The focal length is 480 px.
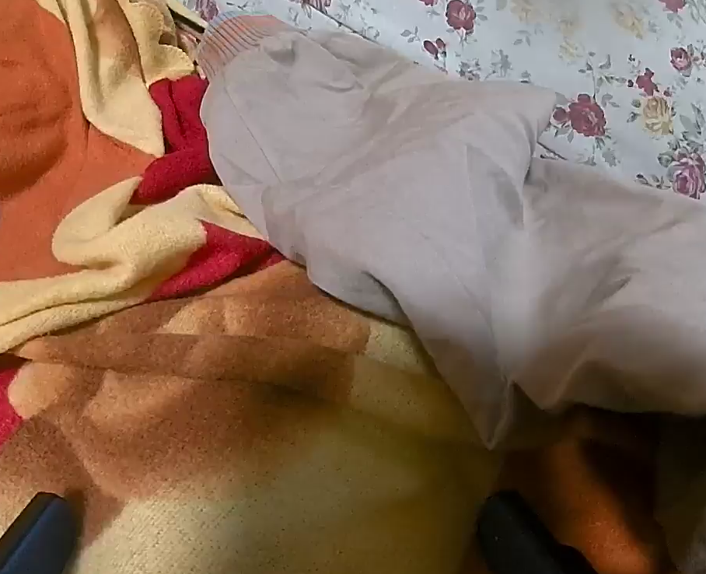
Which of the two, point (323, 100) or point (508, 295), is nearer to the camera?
point (508, 295)

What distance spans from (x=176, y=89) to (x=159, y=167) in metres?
0.087

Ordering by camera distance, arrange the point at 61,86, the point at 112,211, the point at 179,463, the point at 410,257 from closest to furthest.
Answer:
the point at 179,463 < the point at 410,257 < the point at 112,211 < the point at 61,86

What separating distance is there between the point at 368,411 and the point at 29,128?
220mm

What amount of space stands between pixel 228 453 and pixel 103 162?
0.580ft

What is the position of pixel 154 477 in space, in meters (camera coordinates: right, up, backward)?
(-0.042, -0.040, -0.089)

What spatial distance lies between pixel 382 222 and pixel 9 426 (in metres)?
0.117

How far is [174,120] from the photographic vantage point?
23.2 centimetres

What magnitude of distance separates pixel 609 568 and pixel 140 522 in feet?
0.359

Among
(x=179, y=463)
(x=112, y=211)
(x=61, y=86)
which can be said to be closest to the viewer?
(x=179, y=463)

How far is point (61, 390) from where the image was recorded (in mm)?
115

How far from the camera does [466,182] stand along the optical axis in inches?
5.21

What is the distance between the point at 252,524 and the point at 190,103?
0.230 metres

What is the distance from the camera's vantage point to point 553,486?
0.106m

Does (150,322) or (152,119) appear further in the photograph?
(152,119)

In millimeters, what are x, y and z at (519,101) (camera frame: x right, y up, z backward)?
(71, 79, -183)

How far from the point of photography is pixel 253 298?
0.130m

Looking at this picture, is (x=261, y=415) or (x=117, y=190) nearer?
(x=261, y=415)

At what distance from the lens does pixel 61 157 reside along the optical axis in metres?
0.211

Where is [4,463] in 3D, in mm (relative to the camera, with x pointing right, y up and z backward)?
(-91, -44, -95)

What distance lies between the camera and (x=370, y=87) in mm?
232

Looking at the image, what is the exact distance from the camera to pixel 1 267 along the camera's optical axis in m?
0.147

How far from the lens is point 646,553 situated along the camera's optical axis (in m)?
0.092
